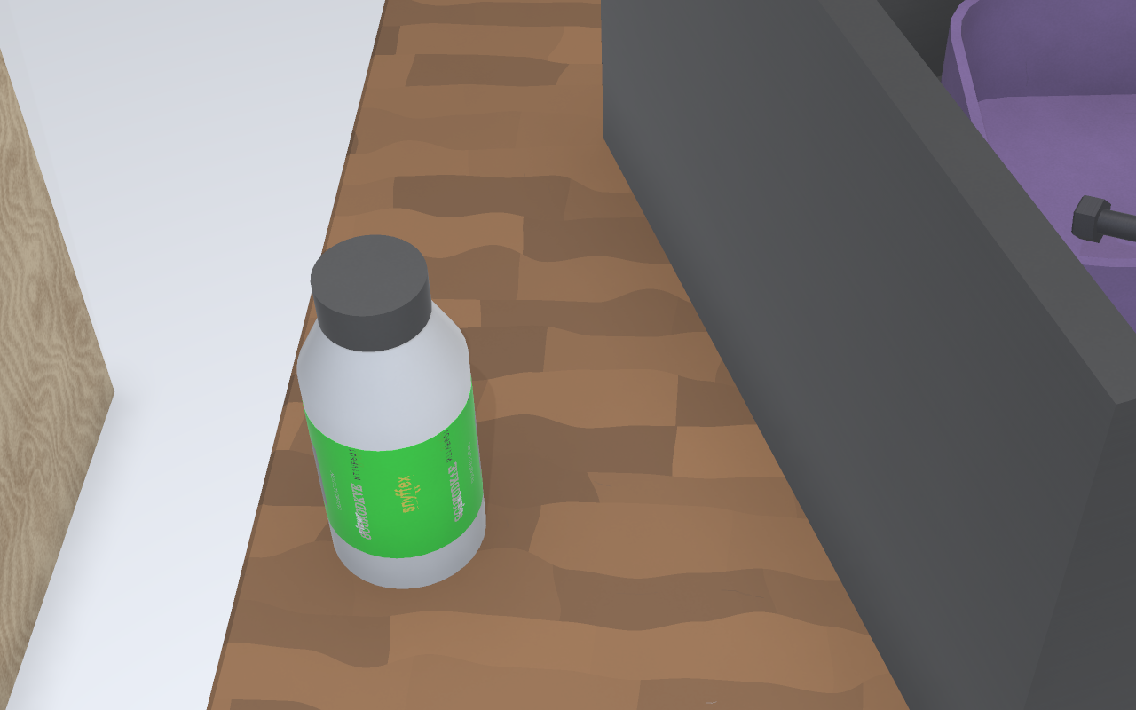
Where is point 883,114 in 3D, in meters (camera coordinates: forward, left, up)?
(0.385, -0.071, 0.054)

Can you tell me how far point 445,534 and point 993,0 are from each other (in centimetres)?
27.8

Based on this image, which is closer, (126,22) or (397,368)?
(397,368)

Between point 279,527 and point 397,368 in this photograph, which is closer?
point 397,368

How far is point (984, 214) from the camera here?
35.2 centimetres

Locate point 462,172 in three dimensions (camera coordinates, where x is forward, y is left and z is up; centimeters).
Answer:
(62.6, 3.8, 6.6)

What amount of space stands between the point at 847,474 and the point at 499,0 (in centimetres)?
30.8

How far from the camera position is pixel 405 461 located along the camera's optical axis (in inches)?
18.06

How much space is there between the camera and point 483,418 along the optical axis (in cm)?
54.4

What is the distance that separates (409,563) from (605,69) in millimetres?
208

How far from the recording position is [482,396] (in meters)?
0.551

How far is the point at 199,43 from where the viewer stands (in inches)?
66.95

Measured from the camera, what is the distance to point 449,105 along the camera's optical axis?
653mm

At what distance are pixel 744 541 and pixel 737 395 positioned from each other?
0.191 feet

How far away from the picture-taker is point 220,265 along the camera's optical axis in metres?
1.480

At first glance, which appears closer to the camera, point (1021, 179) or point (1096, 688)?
point (1096, 688)

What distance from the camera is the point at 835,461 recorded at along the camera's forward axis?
47.5 centimetres
